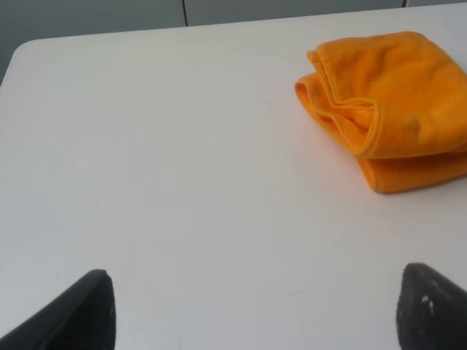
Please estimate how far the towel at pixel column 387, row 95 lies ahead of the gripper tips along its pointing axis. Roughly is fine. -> Looks like 37 centimetres.
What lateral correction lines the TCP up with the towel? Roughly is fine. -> I'd say 16 centimetres right.
